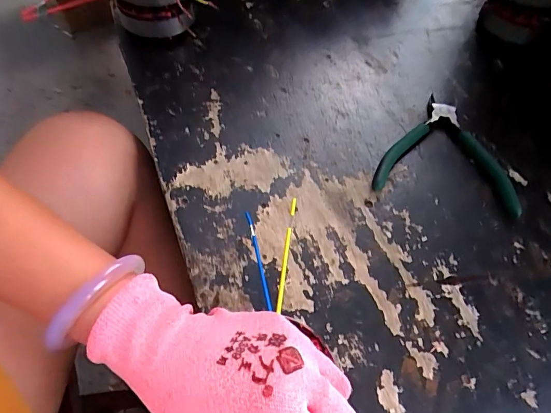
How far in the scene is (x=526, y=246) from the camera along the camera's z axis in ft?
1.129

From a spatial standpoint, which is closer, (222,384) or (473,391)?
(222,384)

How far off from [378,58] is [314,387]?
1.260 feet

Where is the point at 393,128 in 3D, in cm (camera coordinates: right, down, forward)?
(12.1, -8.0, 41.5)

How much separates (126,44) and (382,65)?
1.013 ft

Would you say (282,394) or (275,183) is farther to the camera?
(275,183)

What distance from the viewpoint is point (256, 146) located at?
39.7 centimetres

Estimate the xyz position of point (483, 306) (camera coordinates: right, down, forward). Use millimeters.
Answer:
(163, 78, 317)

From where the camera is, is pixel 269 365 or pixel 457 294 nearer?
pixel 269 365

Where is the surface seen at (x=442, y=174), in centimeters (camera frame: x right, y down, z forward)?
(16.0, -3.1, 38.7)

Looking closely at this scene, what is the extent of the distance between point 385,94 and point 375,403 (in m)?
0.307

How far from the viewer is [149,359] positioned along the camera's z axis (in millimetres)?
204

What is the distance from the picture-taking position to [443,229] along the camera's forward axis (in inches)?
13.84

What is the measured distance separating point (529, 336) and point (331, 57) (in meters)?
0.345

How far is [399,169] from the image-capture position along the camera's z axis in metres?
0.386

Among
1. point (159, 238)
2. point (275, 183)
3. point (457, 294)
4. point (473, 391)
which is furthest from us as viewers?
point (159, 238)

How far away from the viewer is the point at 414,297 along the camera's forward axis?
1.043 feet

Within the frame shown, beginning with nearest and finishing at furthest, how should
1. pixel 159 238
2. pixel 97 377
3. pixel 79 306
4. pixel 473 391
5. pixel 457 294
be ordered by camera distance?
pixel 79 306
pixel 473 391
pixel 457 294
pixel 159 238
pixel 97 377

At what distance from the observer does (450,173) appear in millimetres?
388

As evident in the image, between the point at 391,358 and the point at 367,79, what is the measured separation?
29.6 centimetres

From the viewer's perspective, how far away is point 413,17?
0.513m

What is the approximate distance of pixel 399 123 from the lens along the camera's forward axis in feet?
1.377

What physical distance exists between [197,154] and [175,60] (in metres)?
0.170
